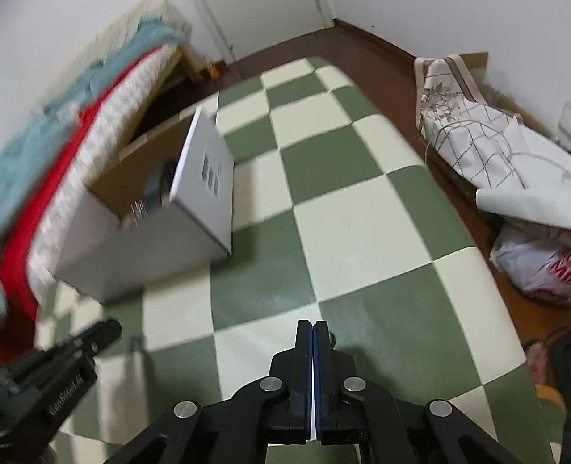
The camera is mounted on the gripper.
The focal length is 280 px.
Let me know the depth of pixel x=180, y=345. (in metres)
about 0.183 metres
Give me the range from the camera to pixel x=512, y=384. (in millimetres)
about 93 millimetres
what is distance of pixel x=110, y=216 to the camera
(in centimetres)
about 29.9 centimetres
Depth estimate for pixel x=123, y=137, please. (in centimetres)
about 80.3 centimetres
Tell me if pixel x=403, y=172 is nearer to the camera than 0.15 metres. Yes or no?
no
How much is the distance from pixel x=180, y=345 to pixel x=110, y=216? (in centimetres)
about 21.3 centimetres
